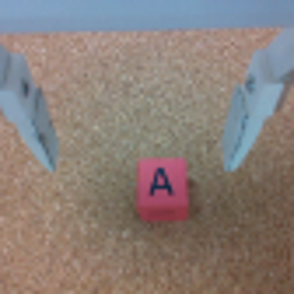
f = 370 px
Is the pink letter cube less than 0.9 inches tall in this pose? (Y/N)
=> N
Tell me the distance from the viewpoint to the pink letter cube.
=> About 10.0 inches
